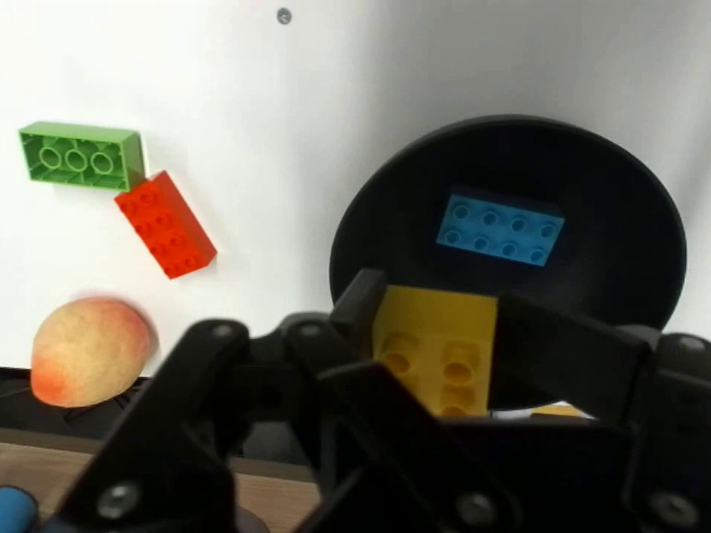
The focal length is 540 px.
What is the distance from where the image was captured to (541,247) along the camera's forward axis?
0.303m

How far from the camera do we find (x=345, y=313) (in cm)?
13.1

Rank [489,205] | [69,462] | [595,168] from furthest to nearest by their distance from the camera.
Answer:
1. [69,462]
2. [489,205]
3. [595,168]

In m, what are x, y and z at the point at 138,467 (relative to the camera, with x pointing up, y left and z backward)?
(-0.030, 0.033, -0.081)

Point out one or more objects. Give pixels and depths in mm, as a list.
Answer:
- red block (169, 226): 340 mm
- green block (82, 157): 327 mm
- yellow block (441, 348): 145 mm
- blue block (500, 229): 300 mm
- black bowl (370, 221): 305 mm

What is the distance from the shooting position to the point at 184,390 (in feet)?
0.323

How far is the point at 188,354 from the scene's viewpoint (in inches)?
4.30

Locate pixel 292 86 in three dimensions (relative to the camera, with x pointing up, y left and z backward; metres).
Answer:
(0.102, 0.035, -0.306)

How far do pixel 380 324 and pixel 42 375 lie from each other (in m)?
0.293

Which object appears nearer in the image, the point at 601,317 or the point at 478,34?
the point at 478,34

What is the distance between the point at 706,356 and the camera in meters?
0.115

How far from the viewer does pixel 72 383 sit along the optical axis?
1.135 ft

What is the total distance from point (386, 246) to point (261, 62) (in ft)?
0.418

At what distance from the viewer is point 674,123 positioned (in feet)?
0.957

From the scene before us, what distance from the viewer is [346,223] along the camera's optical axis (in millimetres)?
286

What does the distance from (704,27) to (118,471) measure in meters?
0.313

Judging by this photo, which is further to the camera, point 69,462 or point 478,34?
point 69,462

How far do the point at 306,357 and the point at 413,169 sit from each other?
0.205 m
